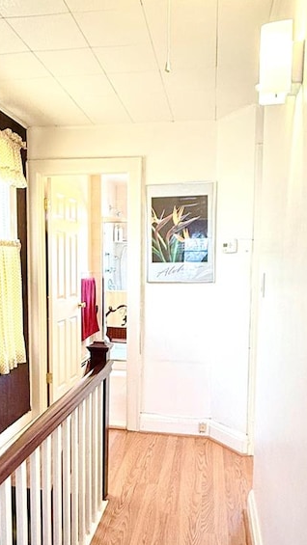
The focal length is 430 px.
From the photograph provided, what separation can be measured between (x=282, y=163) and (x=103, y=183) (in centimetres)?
503

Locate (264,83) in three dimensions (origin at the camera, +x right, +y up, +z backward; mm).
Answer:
(342, 585, -1436)

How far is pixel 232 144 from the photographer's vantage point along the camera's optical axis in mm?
3244

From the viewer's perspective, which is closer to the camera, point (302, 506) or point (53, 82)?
point (302, 506)

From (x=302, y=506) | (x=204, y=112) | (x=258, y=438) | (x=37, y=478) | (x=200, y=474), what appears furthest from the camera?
(x=204, y=112)

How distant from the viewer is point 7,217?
3306 mm

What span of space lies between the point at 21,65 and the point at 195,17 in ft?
3.47

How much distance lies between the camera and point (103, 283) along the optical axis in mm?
6368

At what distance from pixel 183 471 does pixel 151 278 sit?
1.46m

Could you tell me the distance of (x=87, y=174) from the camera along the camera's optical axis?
3.56 meters

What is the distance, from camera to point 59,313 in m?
3.87

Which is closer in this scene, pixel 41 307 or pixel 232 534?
pixel 232 534

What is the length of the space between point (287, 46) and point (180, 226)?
2097mm

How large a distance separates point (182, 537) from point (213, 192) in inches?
92.1

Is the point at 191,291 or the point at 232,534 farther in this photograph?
the point at 191,291

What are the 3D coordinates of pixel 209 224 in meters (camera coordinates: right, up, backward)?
(0.42, 0.35, -3.36)

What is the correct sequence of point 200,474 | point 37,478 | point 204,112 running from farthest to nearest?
point 204,112, point 200,474, point 37,478

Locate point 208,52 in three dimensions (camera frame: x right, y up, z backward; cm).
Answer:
(28, 113, -238)

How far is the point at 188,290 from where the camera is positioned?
3.43 meters

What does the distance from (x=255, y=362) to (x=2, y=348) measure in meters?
1.79

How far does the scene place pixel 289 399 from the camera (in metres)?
1.30

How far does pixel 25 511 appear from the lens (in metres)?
1.30

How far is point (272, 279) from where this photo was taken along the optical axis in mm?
1775
